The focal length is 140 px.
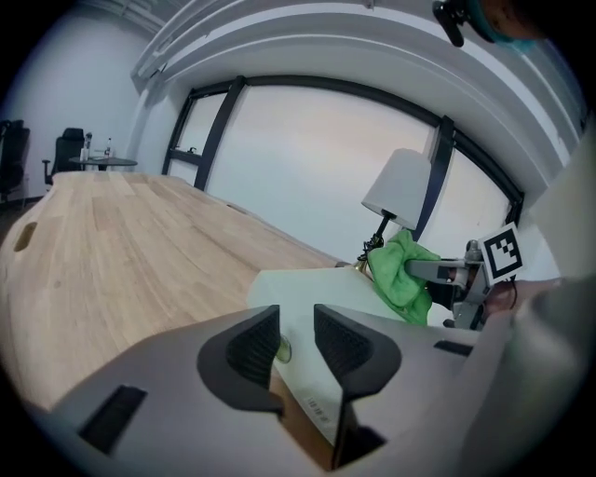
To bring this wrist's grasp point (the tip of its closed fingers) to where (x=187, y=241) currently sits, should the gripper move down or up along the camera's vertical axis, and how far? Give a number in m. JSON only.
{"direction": "up", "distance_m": 0.046}

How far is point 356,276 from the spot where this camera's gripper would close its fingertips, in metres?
0.195

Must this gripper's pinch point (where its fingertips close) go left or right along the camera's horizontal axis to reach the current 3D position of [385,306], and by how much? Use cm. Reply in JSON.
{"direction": "right", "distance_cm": 13.9}

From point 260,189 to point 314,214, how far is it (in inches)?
17.36

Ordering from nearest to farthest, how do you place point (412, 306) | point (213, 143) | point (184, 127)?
point (412, 306)
point (213, 143)
point (184, 127)

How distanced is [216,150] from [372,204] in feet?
4.487

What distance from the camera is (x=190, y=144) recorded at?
1160mm

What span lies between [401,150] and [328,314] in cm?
39.7

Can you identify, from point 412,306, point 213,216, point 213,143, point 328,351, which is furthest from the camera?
point 213,143

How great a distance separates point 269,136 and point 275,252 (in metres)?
0.947

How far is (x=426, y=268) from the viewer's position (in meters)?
0.174

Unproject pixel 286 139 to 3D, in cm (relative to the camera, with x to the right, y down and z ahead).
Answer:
(-7.7, -68.8, 85.5)

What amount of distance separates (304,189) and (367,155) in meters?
0.450

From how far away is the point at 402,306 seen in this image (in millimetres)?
196

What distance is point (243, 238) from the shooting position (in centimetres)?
36.5

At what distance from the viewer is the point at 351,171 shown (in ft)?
2.530

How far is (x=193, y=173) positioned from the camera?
1166mm

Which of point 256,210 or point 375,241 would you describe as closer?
point 375,241

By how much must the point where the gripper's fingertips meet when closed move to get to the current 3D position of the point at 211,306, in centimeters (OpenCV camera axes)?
(-11.8, 3.4, 4.5)

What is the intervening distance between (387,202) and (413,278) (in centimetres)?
16.7

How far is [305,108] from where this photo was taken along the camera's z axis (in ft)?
2.538

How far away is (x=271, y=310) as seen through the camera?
9.9 centimetres

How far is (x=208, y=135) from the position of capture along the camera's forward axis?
3.488 ft

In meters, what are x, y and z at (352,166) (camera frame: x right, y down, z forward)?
(0.332, -0.435, 0.763)

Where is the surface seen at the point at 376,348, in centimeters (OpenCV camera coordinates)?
(3.7, 5.1, 5.0)

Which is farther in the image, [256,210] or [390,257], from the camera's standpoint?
[256,210]
